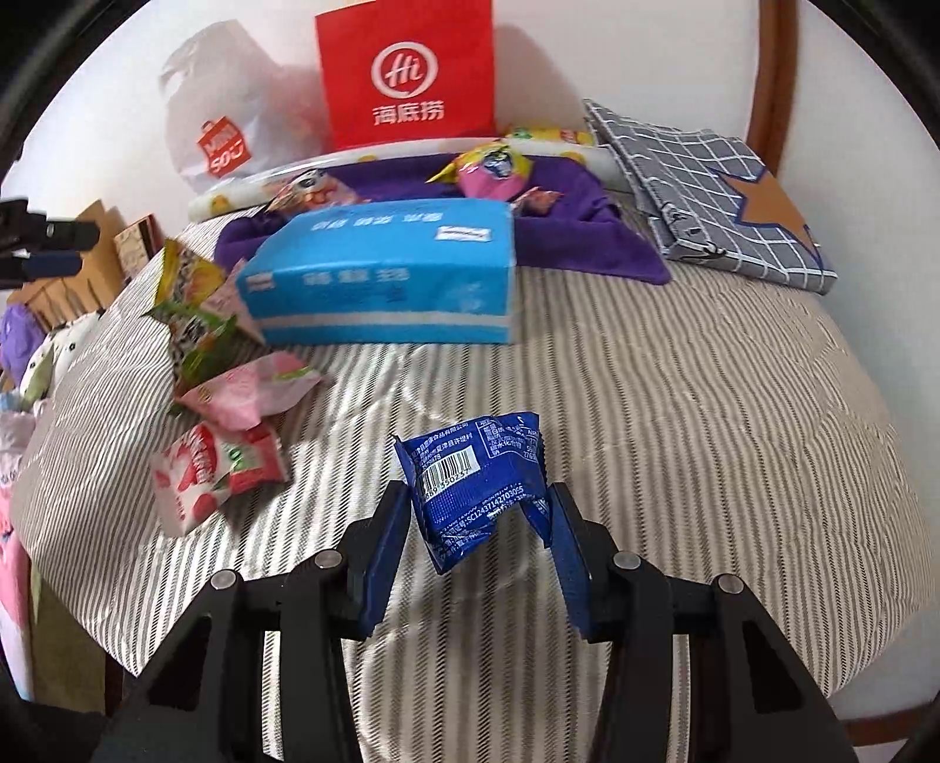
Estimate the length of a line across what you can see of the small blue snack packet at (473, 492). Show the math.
True size ≈ 4.1 cm
Endpoints: (413, 506), (544, 476)
Size in pixels = √((544 - 413)² + (506 - 476)²) = 134 px
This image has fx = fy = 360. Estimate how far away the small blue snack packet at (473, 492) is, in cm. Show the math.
Depth = focal length × true size / size in pixels = 360 × 4.1 / 134 = 11.0 cm
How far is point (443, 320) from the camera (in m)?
0.19
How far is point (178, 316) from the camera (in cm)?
15.7
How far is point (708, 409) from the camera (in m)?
0.17
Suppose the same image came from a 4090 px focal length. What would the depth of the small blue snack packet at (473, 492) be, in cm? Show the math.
Depth = focal length × true size / size in pixels = 4090 × 4.1 / 134 = 125.1 cm
